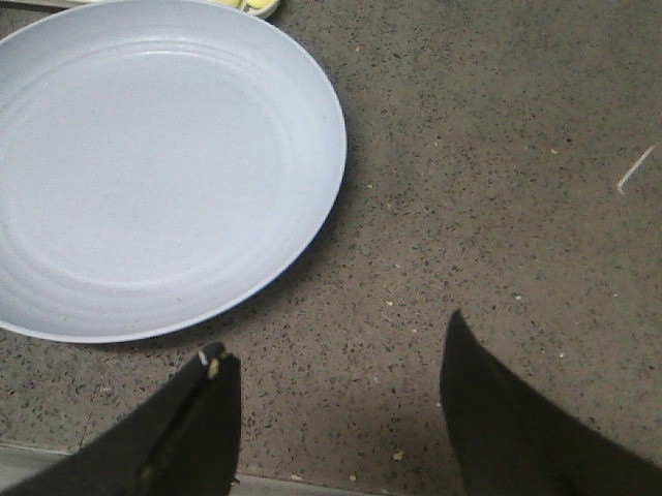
The depth of point (239, 261) is 0.27 m.
Judging by eye, point (615, 469) is 0.06 m from the camera.
The estimated depth of point (64, 310) from the camera is 0.25 m.
